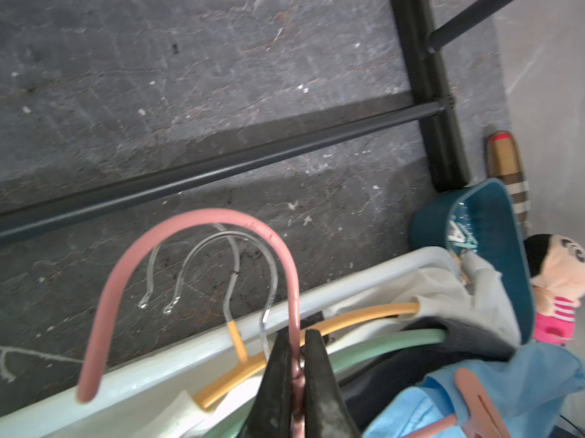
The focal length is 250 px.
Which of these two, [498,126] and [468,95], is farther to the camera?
[498,126]

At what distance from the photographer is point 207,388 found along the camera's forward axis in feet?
0.406

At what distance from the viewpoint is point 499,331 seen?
0.202 metres

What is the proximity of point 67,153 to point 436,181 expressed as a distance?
16.82 inches

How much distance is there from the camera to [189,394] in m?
0.122

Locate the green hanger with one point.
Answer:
(385, 342)

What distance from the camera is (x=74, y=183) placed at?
0.193 m

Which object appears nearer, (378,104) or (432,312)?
(432,312)

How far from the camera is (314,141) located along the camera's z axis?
0.804 feet

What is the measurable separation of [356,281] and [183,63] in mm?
234

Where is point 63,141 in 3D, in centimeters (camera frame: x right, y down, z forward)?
(-17.5, -5.6, 19.1)

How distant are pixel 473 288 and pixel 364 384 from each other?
0.136m

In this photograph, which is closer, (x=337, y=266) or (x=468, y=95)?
(x=337, y=266)

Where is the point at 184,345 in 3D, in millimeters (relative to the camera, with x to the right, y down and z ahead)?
(-55, 60, 129)

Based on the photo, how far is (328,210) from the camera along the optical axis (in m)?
0.289

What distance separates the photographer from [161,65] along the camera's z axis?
21.7 cm

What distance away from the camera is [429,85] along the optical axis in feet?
1.090

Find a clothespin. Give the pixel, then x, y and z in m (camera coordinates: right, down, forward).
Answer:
[480, 403], at (0.108, 0.099, 0.141)

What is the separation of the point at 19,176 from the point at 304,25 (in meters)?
0.294
